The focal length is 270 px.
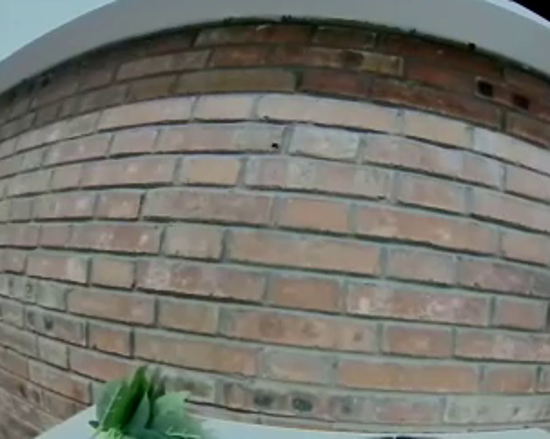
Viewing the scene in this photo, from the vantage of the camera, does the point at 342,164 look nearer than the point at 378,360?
No

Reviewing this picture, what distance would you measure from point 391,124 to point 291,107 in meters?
0.164

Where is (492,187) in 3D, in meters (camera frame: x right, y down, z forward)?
(0.337, -0.076, 0.361)

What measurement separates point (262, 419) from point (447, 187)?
1.559 ft

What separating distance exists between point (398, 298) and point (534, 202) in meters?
0.298

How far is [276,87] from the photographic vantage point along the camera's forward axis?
0.497 m

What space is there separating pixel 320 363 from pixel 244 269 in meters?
0.183

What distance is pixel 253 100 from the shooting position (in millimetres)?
502

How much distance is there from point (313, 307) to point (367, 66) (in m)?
0.420

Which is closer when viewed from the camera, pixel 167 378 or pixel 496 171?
pixel 496 171

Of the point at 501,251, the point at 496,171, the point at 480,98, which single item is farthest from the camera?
the point at 480,98

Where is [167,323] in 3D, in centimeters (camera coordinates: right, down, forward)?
(-18.3, 15.8, 45.0)

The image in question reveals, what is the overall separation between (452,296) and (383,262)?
4.76 inches

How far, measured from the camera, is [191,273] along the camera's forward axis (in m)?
0.456

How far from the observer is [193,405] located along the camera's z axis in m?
0.409

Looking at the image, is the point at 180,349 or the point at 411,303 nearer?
the point at 411,303

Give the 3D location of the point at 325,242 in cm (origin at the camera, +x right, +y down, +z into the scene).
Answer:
(7.3, 3.2, 40.8)

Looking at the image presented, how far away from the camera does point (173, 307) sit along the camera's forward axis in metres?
0.453

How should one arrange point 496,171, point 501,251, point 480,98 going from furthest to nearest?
point 480,98 > point 496,171 > point 501,251

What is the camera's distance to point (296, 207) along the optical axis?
1.420 ft

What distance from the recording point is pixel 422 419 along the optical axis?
0.981 ft

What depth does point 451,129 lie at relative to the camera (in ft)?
1.316

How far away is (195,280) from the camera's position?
45.2 centimetres
